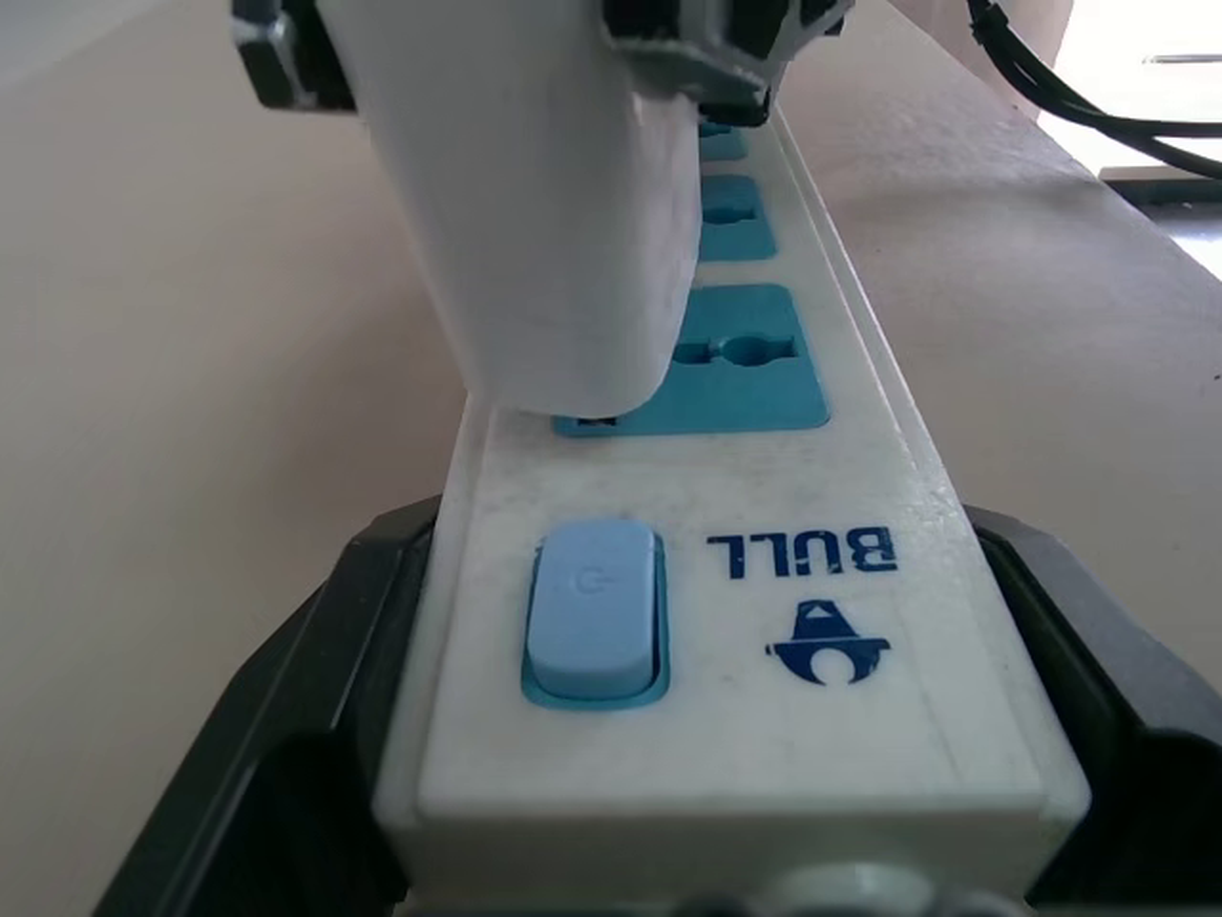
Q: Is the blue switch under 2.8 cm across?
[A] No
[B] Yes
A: [B]
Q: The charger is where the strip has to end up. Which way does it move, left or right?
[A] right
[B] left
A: [B]
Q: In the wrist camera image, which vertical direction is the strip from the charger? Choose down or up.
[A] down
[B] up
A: [A]
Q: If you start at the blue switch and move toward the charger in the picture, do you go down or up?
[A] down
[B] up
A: [B]
